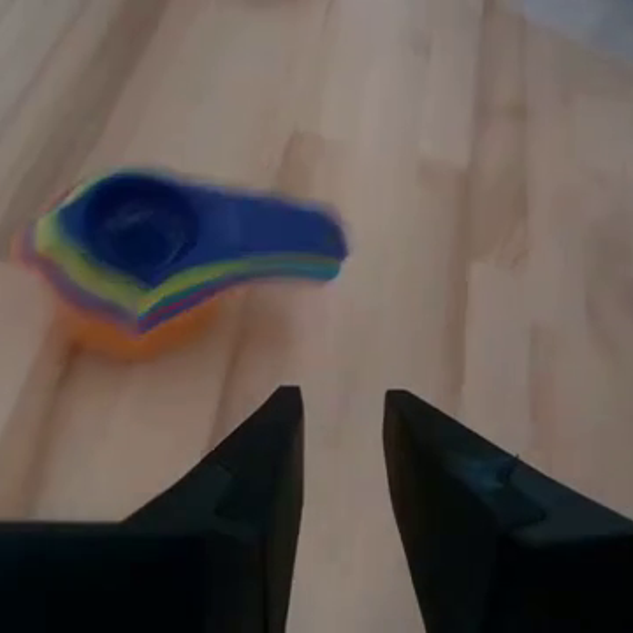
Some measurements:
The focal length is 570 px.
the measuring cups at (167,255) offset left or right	70 millimetres to the left
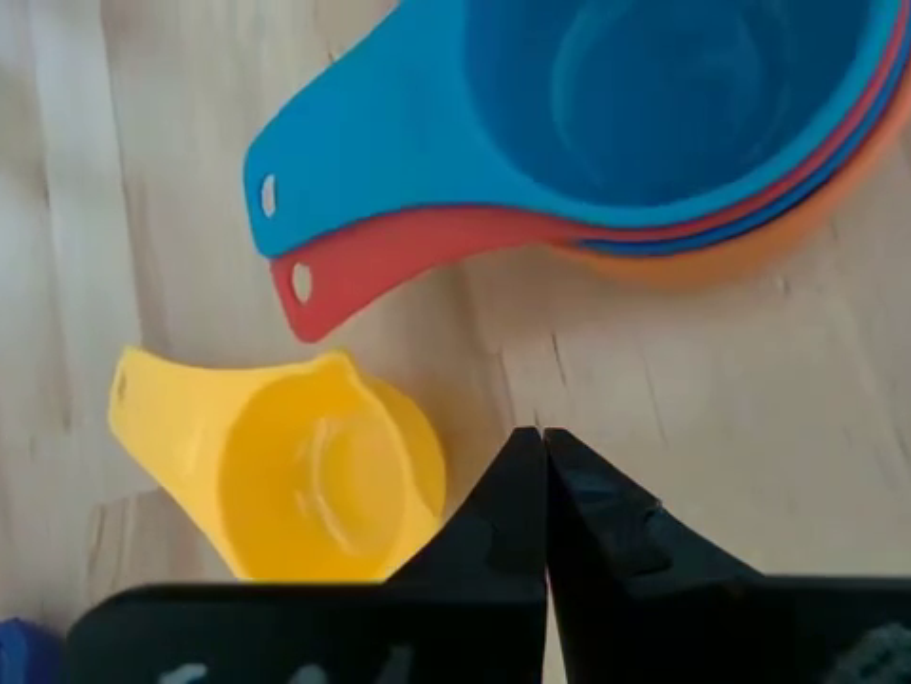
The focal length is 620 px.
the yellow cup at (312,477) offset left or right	65 millimetres to the left
